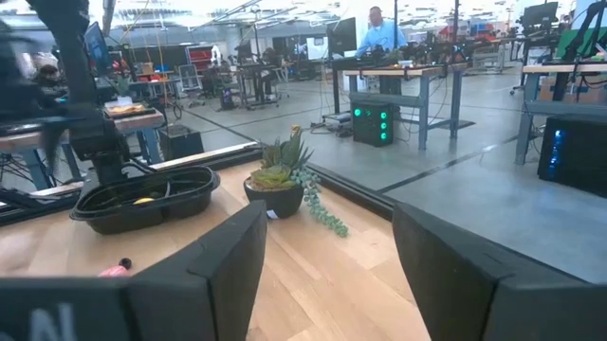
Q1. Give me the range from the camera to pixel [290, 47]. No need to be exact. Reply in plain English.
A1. Pixel [290, 47] lies at roughly 179in from the camera.

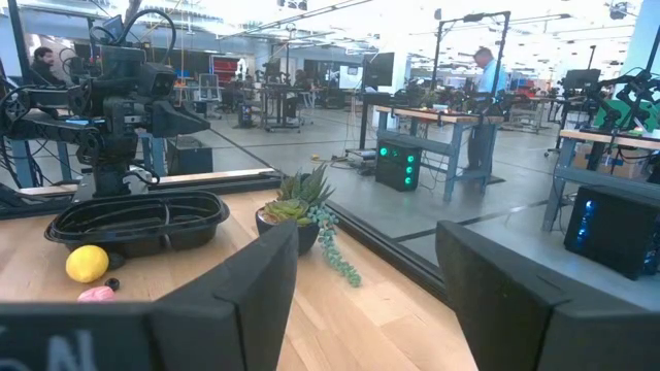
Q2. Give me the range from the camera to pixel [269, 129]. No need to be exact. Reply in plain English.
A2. Pixel [269, 129] lies at roughly 181in from the camera.

